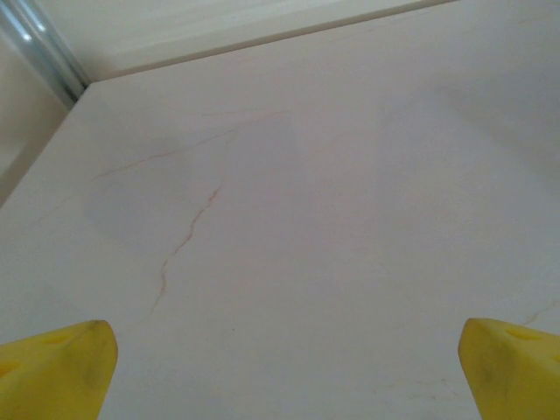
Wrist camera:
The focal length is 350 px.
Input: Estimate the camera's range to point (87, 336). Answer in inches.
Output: 3.3 inches
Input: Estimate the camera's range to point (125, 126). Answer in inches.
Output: 13.6 inches
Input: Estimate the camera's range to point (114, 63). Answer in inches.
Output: 17.5 inches
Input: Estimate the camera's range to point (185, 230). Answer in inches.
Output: 9.2 inches
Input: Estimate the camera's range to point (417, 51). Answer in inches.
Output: 12.0 inches
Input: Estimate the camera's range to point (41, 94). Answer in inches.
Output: 16.6 inches
